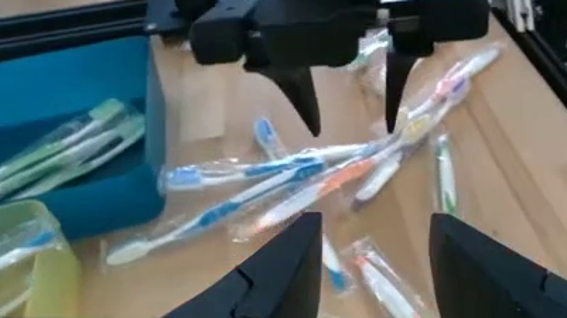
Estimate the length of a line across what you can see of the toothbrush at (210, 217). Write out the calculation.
Physical size ≈ 19.0 cm
Edge pixels: (107, 264), (324, 166)
Size in pixels = sqrt((324 - 107)^2 + (264 - 166)^2) = 238 px
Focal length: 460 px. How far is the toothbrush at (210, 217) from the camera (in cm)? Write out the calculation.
Distance = focal length * physical size / size in pixels = 460 * 19.0 / 238 = 36.7 cm
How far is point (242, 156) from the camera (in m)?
0.423
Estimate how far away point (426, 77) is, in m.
0.479
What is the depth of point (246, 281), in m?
0.070
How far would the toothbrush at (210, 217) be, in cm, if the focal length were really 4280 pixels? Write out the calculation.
Distance = focal length * physical size / size in pixels = 4280 * 19.0 / 238 = 341.7 cm
